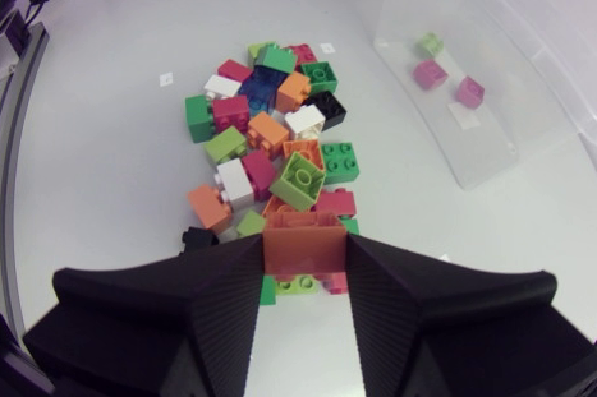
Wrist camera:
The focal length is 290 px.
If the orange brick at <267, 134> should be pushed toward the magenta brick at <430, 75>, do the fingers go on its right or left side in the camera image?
Left.

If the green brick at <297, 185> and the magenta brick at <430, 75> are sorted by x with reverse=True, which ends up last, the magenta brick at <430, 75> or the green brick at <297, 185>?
The green brick.

